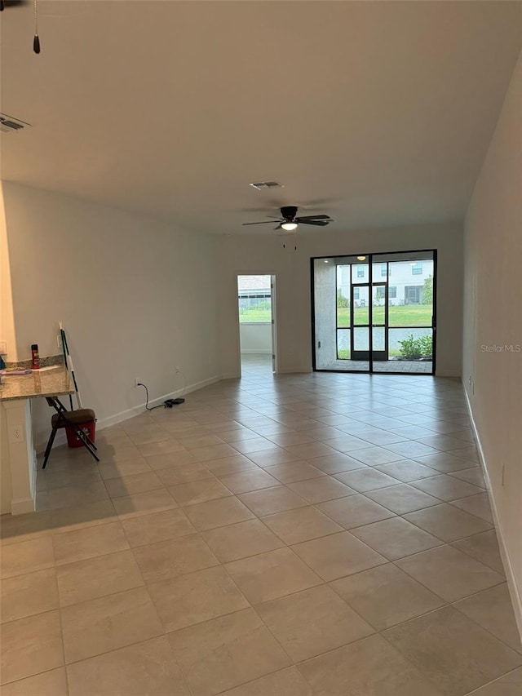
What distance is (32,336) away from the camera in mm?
4793

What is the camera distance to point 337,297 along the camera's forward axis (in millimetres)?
9641

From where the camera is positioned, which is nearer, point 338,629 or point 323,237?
point 338,629

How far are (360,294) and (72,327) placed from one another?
5783mm

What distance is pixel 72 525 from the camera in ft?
10.9

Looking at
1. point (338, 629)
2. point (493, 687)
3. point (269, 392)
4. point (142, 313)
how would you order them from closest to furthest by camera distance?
point (493, 687)
point (338, 629)
point (142, 313)
point (269, 392)

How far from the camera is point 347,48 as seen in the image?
7.24ft

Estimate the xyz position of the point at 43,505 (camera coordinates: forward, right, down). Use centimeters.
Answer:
(363, -165, 120)

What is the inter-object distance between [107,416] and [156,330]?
4.98 feet

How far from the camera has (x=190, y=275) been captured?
7.78 m

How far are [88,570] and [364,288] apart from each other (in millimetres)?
7594

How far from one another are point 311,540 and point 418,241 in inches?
268

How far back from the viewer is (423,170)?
14.5 feet

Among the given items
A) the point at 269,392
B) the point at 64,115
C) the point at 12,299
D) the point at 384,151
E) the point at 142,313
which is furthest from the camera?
the point at 269,392

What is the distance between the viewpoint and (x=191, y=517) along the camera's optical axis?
11.1 ft

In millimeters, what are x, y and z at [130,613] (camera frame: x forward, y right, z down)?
(2361, -644, 1313)

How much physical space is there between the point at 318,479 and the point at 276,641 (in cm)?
192

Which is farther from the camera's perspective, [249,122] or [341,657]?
[249,122]

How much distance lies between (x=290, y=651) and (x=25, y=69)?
118 inches

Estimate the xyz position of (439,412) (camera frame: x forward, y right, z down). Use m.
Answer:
(6.12, 2.29, 0.83)

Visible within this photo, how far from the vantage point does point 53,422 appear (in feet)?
15.1

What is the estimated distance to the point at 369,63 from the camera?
2363 millimetres

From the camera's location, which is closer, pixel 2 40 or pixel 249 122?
pixel 2 40
